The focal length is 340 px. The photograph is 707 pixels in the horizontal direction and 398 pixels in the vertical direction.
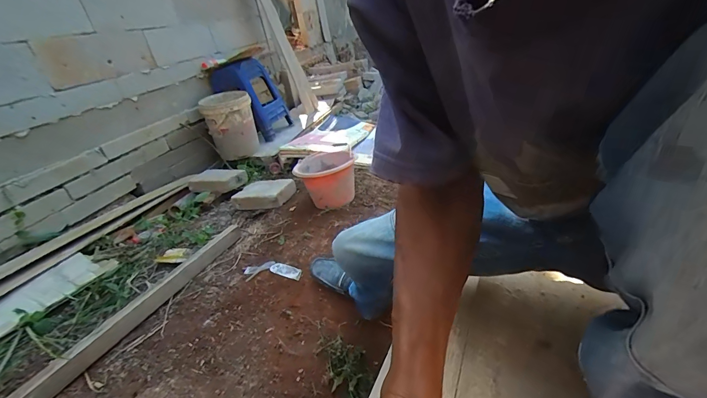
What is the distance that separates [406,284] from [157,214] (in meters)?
1.75

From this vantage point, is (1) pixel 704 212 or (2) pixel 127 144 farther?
(2) pixel 127 144

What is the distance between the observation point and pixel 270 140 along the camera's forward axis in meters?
2.43

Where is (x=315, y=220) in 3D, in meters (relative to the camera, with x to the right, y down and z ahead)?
(-0.156, 0.088, 1.398)

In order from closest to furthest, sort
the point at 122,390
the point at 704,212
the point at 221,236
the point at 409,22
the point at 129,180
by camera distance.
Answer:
1. the point at 704,212
2. the point at 409,22
3. the point at 122,390
4. the point at 221,236
5. the point at 129,180

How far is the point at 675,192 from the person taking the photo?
92 mm

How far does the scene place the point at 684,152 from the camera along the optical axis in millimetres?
90

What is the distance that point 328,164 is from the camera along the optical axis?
1.64 metres

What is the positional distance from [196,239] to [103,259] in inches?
13.16

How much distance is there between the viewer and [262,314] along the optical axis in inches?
38.70

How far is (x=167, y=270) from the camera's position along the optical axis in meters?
1.22

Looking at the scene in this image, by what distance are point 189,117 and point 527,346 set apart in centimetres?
223.6

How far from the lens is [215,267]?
1.22 metres

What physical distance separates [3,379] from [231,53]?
229.5 centimetres

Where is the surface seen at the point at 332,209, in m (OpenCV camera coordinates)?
(-0.091, 0.046, 1.461)

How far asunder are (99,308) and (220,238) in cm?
43.7

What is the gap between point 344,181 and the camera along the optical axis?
1.45 m

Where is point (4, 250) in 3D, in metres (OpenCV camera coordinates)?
(-1.344, 0.197, 1.302)

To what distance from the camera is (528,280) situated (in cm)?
55.5

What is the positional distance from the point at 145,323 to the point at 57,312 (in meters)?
0.34

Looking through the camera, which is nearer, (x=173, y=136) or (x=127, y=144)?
(x=127, y=144)

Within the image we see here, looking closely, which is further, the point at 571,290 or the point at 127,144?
the point at 127,144

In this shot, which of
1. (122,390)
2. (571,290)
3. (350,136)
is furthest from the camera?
(350,136)
